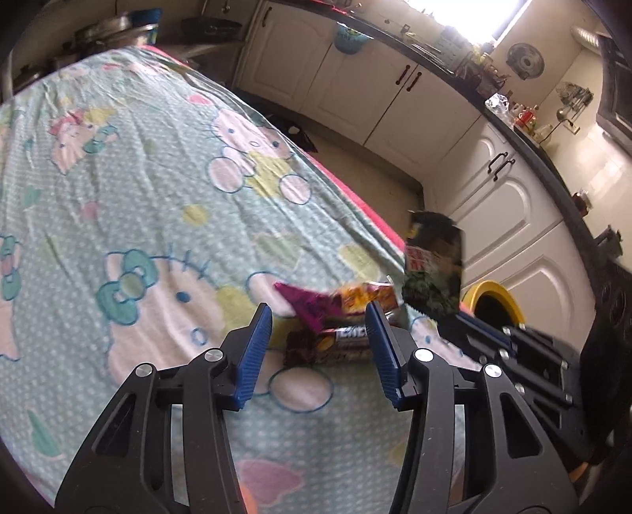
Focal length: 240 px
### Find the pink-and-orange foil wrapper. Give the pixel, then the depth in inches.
(335, 302), 5.1 in

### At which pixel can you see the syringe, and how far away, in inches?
Not found.

